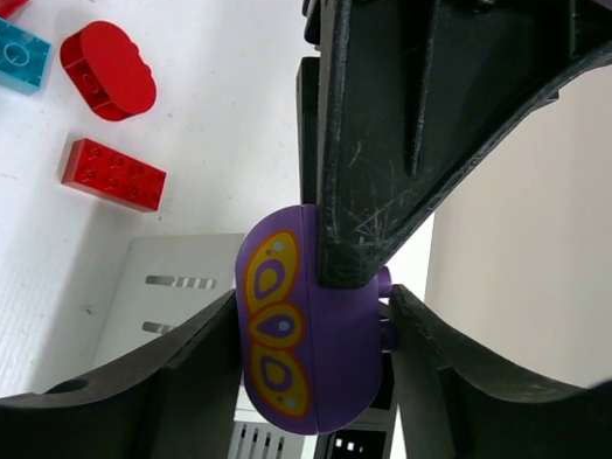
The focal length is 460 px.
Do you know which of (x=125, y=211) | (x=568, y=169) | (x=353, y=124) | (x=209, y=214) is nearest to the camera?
(x=353, y=124)

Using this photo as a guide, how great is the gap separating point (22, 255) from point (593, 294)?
653mm

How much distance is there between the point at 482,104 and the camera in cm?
11.0

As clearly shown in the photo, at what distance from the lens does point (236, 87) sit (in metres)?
0.440

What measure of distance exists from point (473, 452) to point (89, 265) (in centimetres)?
32.4

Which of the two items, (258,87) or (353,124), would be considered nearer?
(353,124)

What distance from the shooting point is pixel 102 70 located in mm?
313

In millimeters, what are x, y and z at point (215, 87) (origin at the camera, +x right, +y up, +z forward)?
(-81, 128, 422)

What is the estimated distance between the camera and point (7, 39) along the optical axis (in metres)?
0.285

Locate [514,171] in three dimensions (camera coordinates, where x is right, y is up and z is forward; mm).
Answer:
(339, 95, 732)

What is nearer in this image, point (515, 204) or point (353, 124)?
point (353, 124)

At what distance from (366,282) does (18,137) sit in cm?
27.8

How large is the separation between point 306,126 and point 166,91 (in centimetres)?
26.6

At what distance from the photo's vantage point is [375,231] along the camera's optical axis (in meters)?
0.113

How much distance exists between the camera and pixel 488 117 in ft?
0.363

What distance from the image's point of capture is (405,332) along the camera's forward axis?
0.371ft

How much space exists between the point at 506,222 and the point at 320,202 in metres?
0.679

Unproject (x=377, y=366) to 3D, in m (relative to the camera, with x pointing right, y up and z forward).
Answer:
(0.020, -0.037, 0.125)

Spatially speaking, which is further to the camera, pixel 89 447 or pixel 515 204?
pixel 515 204

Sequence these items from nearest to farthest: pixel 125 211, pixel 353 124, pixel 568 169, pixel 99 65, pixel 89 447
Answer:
pixel 89 447 < pixel 353 124 < pixel 99 65 < pixel 125 211 < pixel 568 169

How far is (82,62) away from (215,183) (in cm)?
14.2

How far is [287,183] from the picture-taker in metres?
0.491

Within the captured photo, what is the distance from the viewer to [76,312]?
32.5cm
